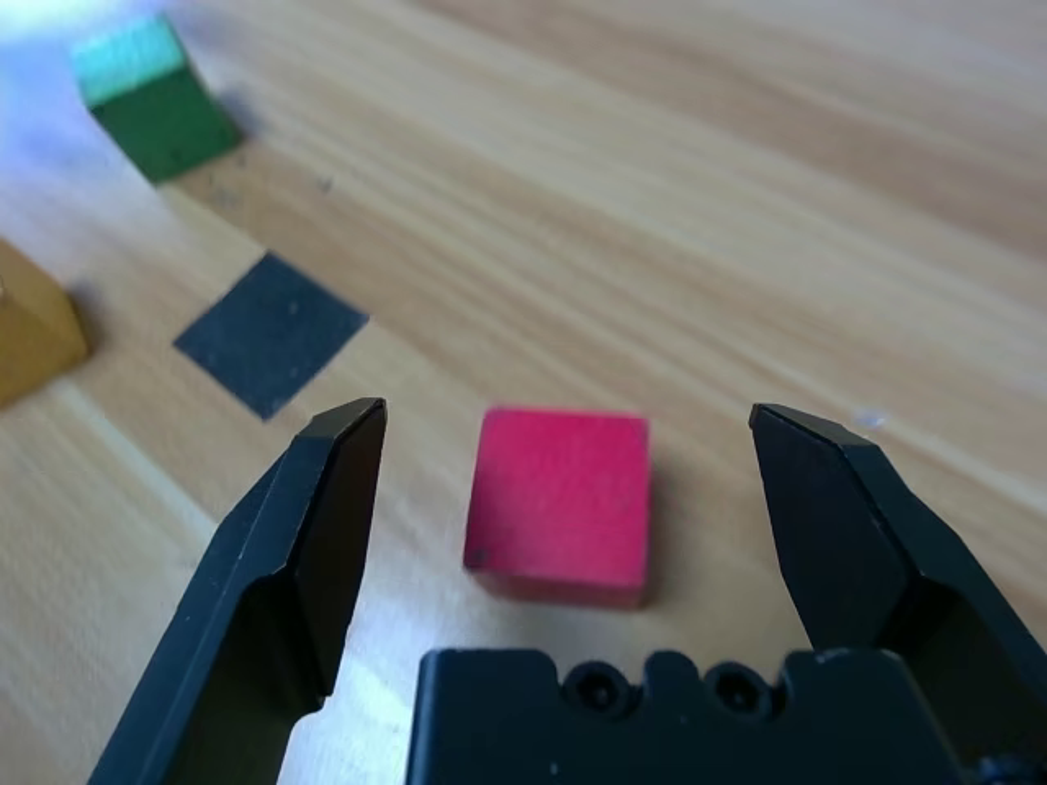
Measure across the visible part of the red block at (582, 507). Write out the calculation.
Real span ≈ 3.9 cm
Opposite edges: (470, 500), (648, 512)
Span in pixels = √((648 - 470)² + (512 - 500)²) = 178 px
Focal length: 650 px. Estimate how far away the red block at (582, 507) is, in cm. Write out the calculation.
Depth = focal length × real span / span in pixels = 650 × 3.9 / 178 = 14.2 cm
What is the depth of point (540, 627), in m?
0.166
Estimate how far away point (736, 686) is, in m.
0.062
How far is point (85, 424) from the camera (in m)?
0.224
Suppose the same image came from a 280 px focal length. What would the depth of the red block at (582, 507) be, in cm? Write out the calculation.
Depth = focal length × real span / span in pixels = 280 × 3.9 / 178 = 6.1 cm
